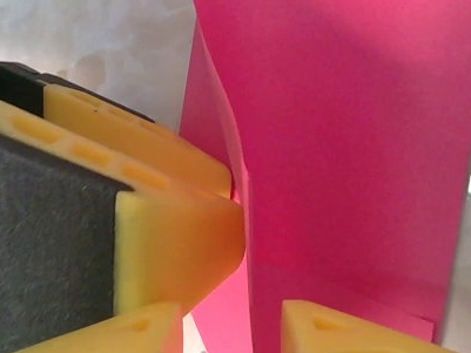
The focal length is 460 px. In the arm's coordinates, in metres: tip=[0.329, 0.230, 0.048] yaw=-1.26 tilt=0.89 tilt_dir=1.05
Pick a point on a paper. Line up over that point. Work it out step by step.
Paper: pixel (360, 96)
Going straight down, the gripper lands at: (326, 297)
Offset right in the image ~ 0.014 m
Offset up in the image ~ 0.052 m
Image right, in the arm's axes = (cos(yaw), sin(yaw)) = (cos(-1.26), sin(-1.26)) = (0.306, -0.952)
Image up, in the arm's axes = (-sin(yaw), cos(yaw)) = (0.952, 0.306)
Move = offset right * image right + offset up * image up = 0.014 * (0.306, -0.952) + 0.052 * (0.952, 0.306) = (0.054, 0.003) m
New position = tip + move = (0.329, 0.230) + (0.054, 0.003) = (0.383, 0.233) m
Distance to move = sqrt(0.054**2 + 0.003**2) = 0.054 m
Lined up before the move (within 0.02 m)? 0.054 >= 0.02, so no
